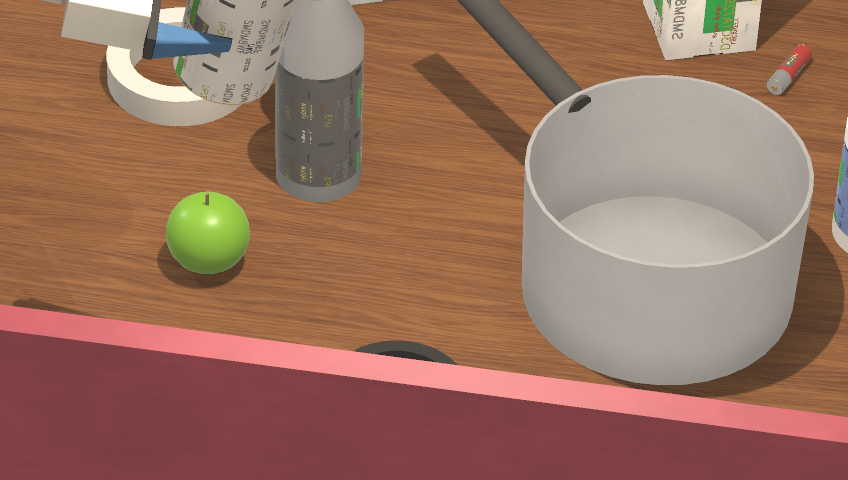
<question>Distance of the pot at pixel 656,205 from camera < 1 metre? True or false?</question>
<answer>false</answer>
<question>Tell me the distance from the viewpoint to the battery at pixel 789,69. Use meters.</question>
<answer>approx. 2.69 metres</answer>
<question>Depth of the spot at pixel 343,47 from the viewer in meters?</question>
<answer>approx. 2.50 metres</answer>
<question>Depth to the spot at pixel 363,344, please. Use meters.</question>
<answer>approx. 2.48 metres</answer>
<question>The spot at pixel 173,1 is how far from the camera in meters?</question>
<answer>approx. 2.75 metres</answer>
